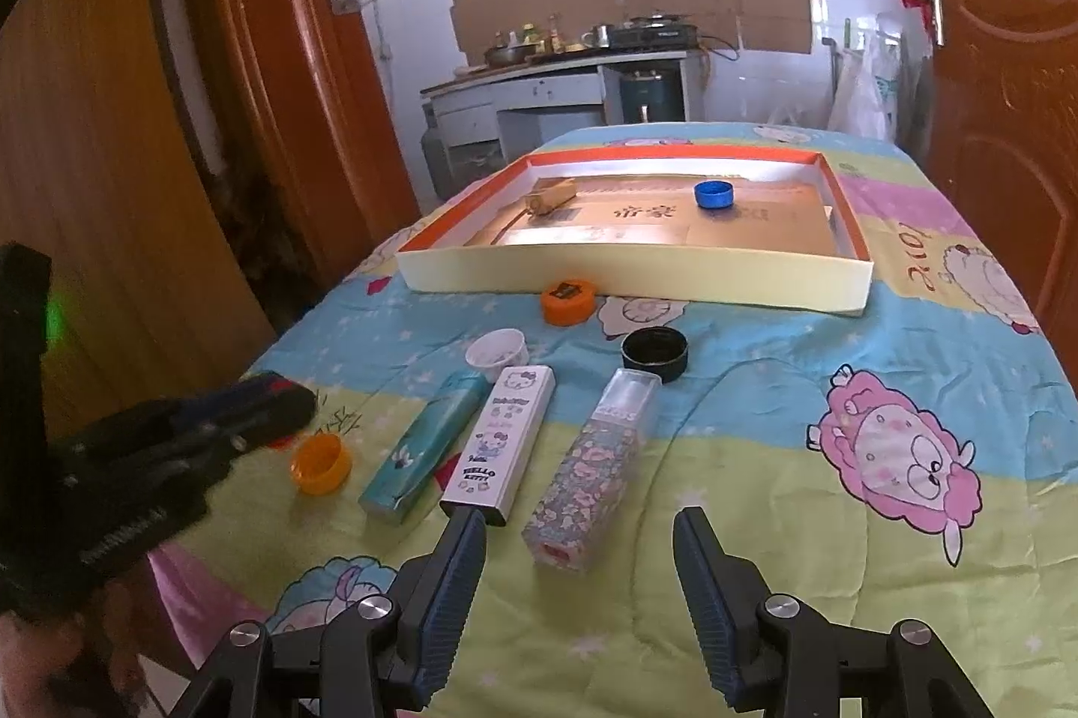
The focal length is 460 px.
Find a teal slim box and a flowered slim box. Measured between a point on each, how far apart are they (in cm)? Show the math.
Teal slim box: pixel (423, 447), depth ≈ 18.6 cm
Flowered slim box: pixel (592, 477), depth ≈ 15.1 cm
Difference across the image ≈ 7.0 cm
Depth difference = 18.6 − 15.1 = 3.5 cm
Distance = √(difference across the image² + depth difference²) = √(7.0² + 3.5²) = 7.8 cm
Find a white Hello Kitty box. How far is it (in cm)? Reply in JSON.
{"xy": [502, 443], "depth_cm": 18.0}
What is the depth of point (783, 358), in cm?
20.1
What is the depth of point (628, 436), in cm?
16.1
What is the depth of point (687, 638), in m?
0.122
